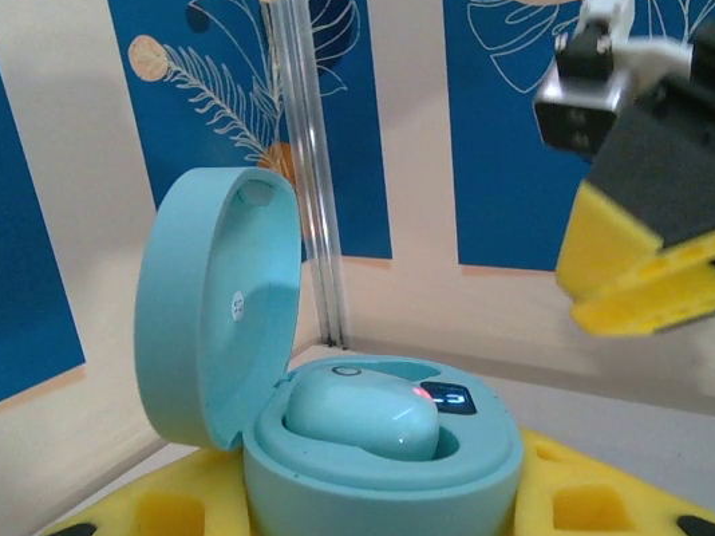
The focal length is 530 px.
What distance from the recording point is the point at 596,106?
227 mm

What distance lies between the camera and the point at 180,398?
6.0 centimetres

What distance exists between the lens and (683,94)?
178mm

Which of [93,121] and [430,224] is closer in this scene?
[93,121]

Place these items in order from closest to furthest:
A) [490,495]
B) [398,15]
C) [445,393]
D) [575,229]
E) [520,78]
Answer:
[490,495]
[445,393]
[575,229]
[520,78]
[398,15]

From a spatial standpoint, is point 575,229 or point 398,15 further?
point 398,15

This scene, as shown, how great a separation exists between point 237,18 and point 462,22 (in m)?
0.301

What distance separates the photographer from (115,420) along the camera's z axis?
605 millimetres

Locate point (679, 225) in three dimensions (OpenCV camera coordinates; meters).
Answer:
(0.100, -0.013, 0.158)

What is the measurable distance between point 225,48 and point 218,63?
0.080 ft

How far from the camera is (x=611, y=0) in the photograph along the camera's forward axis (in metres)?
0.224

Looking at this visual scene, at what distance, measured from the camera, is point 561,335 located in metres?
0.693

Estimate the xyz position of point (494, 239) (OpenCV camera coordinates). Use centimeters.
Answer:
(18.7, -3.9, 70.8)

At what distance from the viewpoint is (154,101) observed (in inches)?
24.41

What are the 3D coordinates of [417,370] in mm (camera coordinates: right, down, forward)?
(11, 19, 100)

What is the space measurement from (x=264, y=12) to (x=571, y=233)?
69.8cm

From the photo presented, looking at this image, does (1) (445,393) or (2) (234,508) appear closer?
(2) (234,508)

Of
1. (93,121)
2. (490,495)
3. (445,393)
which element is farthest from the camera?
(93,121)

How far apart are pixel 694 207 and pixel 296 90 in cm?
70.6

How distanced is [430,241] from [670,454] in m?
0.400

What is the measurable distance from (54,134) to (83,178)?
0.050 meters

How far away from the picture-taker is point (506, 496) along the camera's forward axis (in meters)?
0.065

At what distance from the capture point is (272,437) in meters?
0.068
